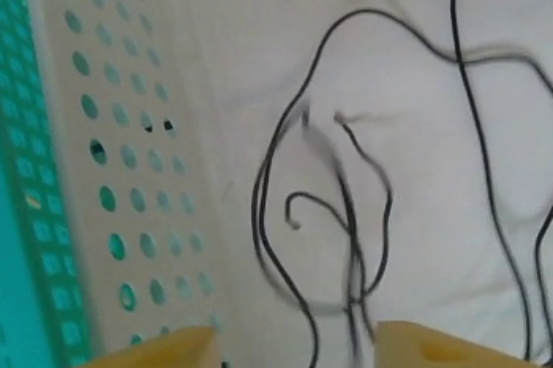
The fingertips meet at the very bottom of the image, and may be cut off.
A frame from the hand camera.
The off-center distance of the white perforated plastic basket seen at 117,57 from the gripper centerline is 6.0 centimeters left.
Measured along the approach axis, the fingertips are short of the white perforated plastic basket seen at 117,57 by 13.5 centimeters.
